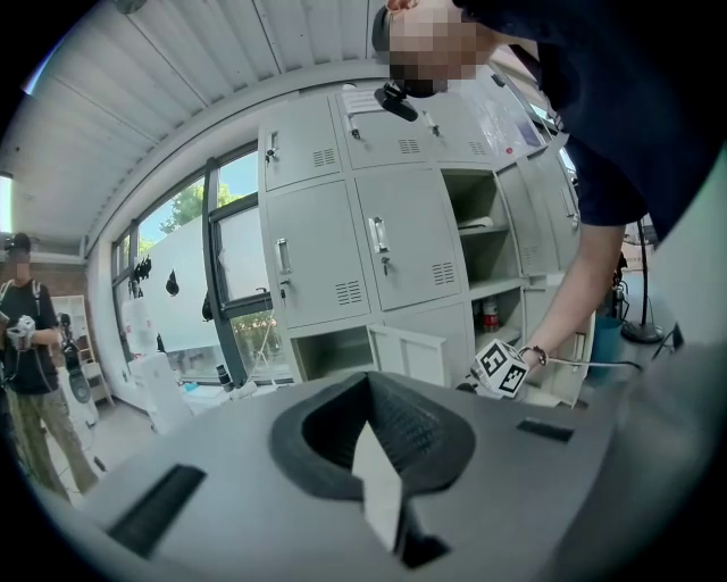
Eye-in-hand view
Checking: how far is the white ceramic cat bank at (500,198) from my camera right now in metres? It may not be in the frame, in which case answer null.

null

Does the grey locker bank at (341,227) sit beyond the 0.2 m mark from the camera? Yes or no? It may not be in the frame, in which case answer null.

yes

In this image, which is closer: the point at (298,156) or the point at (256,210)?

the point at (298,156)

What depth would a depth sensor at the camera report for the point at (315,164) in metres?

0.464 m

